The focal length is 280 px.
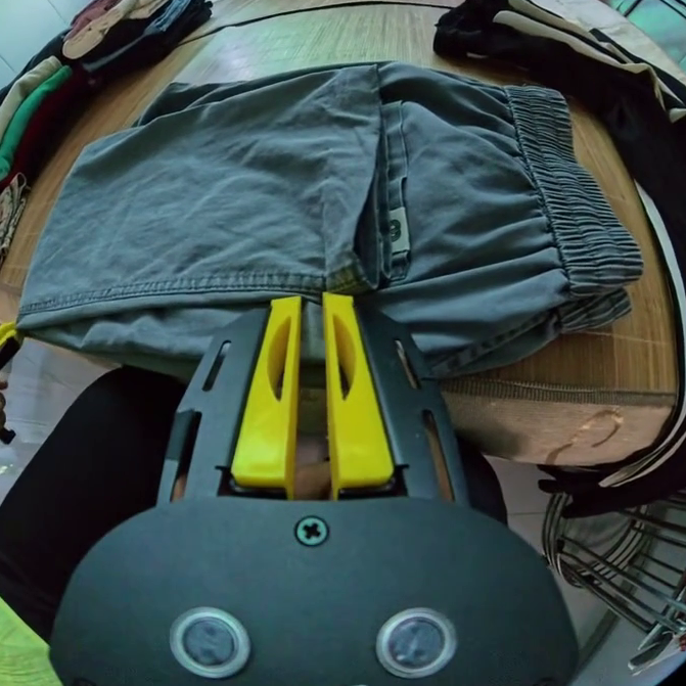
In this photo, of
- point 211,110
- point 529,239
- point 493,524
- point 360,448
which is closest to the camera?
point 493,524

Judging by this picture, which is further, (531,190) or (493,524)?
(531,190)

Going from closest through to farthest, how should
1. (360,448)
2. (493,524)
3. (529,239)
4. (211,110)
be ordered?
(493,524) < (360,448) < (529,239) < (211,110)

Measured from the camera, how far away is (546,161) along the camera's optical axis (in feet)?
0.541

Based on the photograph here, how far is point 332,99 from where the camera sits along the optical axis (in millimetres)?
198

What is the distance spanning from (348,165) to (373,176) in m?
0.025

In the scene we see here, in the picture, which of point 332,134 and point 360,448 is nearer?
point 360,448

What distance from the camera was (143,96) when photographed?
374mm

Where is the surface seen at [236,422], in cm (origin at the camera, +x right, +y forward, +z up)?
(-2.8, 7.1, -2.1)

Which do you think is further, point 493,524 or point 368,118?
point 368,118

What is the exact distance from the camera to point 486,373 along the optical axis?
0.173 m

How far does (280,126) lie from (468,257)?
205 millimetres

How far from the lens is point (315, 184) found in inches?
7.59

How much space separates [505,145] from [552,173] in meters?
0.043

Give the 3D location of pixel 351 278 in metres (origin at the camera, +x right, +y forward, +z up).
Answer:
(0.005, 0.166, 0.038)

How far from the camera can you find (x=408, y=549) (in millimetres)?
46

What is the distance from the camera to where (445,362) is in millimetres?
158

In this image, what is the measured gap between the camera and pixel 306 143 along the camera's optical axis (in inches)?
7.80

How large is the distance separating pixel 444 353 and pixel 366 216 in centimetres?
9.9

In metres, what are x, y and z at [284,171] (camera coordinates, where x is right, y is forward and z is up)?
(-0.046, 0.201, 0.138)

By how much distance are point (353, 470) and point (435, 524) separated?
0.023 meters

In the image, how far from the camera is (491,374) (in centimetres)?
17.3

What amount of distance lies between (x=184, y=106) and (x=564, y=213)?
1.420ft
